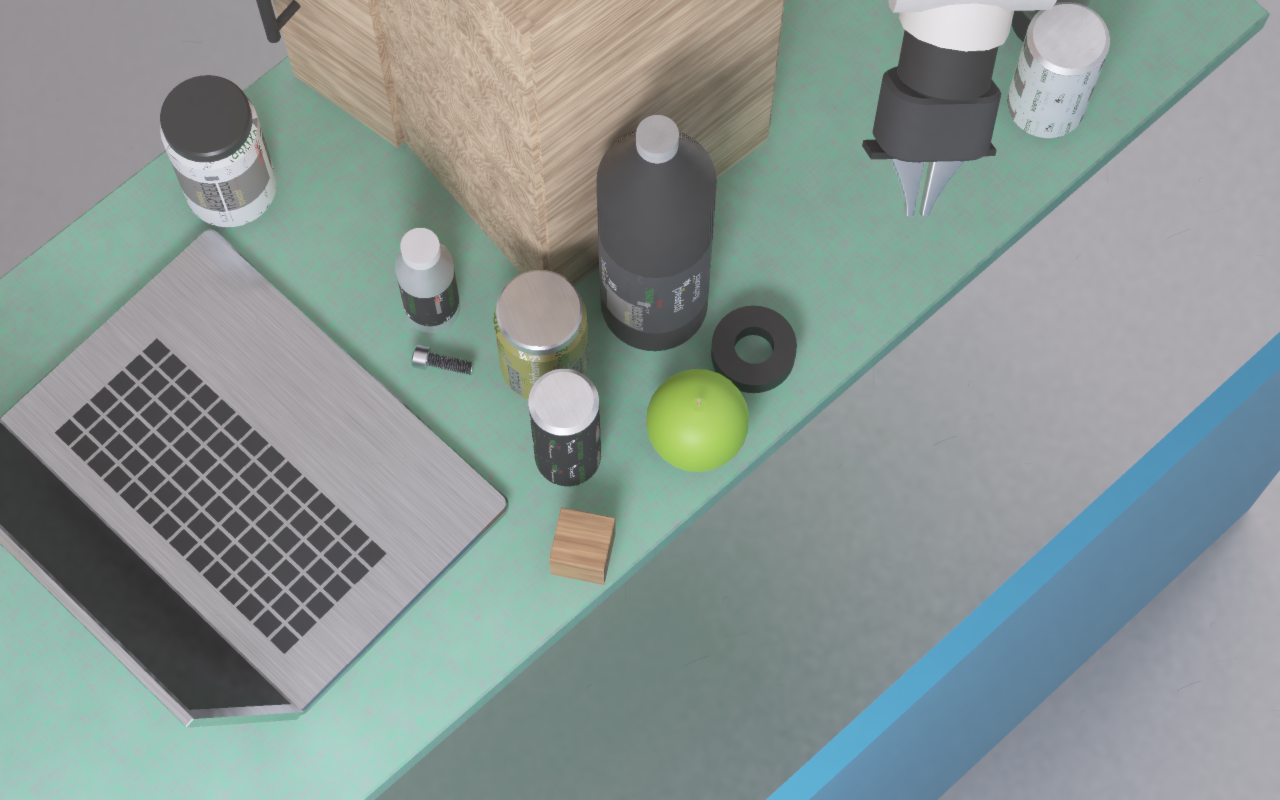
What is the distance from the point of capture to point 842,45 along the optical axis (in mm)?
2119

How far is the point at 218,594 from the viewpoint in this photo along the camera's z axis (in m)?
1.94

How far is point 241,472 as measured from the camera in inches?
77.82

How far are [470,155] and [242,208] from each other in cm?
21.8

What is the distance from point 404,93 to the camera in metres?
1.98

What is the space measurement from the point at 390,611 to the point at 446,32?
0.46 m

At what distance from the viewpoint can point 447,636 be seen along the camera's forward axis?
6.379ft

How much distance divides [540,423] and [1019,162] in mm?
497

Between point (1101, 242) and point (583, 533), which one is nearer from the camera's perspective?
point (583, 533)

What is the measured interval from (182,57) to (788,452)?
900 mm

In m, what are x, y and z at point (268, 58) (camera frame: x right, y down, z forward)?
(-0.459, -0.422, 3.086)

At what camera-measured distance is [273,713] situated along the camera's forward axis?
1852 mm

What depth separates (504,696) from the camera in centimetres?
281.5

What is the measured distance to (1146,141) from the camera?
3.05 metres

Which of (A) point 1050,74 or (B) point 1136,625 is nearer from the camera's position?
(A) point 1050,74

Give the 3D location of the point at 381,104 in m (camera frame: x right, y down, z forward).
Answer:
(-0.209, -0.239, 2.018)

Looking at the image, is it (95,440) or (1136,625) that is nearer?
(95,440)
